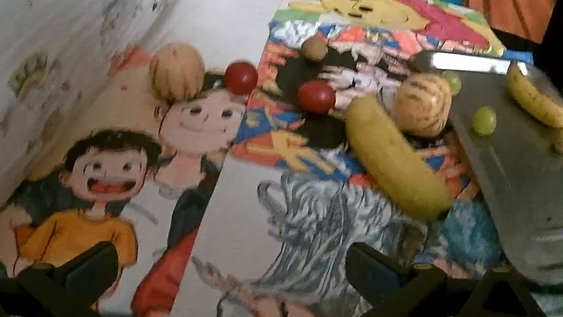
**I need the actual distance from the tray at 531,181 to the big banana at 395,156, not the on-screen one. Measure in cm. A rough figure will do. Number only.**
16

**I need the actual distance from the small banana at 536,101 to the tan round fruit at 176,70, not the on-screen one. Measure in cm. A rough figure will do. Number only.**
38

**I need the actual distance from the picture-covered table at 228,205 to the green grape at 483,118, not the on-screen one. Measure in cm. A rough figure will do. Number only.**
25

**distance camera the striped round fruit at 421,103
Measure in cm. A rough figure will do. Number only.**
26

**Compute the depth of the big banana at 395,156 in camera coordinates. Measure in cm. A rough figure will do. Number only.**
23

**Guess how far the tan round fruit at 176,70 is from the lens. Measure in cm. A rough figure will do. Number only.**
30

